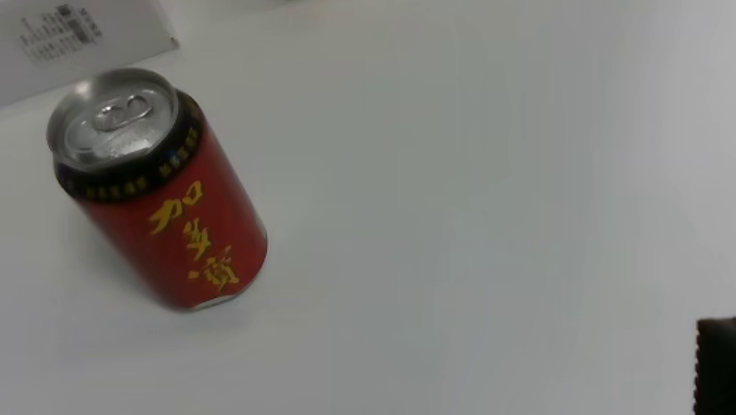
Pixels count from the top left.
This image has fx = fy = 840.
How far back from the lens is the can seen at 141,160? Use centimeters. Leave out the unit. 33.7
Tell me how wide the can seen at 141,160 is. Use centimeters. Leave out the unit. 6.2
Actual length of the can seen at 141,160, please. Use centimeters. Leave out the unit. 12.2
